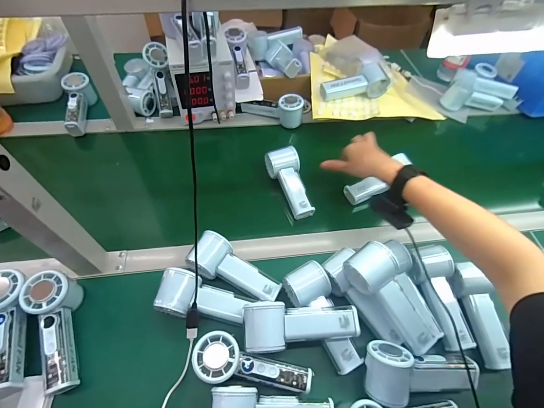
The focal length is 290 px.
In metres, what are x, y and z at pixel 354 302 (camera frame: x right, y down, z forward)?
(0.126, 0.150, 0.437)

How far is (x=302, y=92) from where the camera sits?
72.1 centimetres

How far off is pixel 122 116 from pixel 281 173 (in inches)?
14.78

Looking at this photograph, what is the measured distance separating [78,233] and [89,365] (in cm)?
19.2

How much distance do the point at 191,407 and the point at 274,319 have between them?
16.2 centimetres

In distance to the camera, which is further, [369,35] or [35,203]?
[369,35]

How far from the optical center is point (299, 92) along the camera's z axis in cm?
72.2

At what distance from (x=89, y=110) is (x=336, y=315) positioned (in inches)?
28.38

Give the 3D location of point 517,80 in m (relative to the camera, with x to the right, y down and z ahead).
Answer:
(0.698, -0.353, 0.812)

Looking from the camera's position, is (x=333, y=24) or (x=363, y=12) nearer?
(x=363, y=12)

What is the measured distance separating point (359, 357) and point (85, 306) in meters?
0.416

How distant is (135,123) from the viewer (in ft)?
2.176

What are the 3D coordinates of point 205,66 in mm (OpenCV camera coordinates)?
(-133, -275, 565)

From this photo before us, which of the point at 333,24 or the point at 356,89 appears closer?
the point at 356,89

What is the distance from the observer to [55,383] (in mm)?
361

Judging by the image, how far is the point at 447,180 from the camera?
90.7 centimetres

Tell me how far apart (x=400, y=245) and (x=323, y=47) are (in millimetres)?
622

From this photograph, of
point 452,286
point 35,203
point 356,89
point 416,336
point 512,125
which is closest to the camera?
point 35,203

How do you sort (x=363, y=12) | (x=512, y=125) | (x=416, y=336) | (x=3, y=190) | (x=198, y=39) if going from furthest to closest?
(x=363, y=12) > (x=512, y=125) > (x=198, y=39) > (x=416, y=336) > (x=3, y=190)

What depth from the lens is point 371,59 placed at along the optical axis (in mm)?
696

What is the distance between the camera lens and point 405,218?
43.7 cm

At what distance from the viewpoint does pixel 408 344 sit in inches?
15.72

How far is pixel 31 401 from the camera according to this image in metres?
0.368
